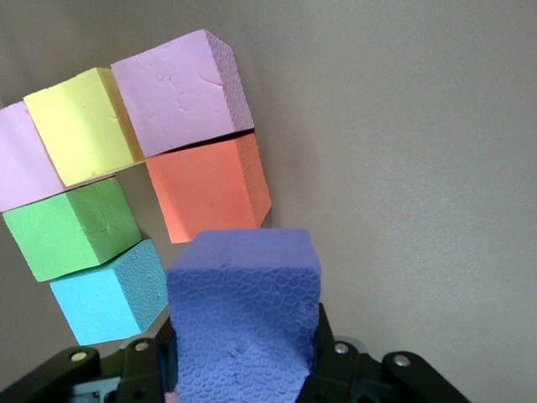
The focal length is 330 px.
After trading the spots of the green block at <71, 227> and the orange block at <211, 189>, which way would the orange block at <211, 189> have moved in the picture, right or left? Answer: left
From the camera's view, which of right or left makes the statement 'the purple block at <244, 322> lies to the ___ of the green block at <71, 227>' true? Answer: right
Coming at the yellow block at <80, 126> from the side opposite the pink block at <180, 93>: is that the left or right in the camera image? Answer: left
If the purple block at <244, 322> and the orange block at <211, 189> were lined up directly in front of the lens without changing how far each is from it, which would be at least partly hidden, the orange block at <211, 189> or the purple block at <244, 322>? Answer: the orange block
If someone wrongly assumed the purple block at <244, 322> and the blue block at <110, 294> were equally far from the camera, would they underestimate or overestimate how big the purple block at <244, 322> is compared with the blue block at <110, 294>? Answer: overestimate
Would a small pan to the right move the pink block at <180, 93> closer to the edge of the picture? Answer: yes
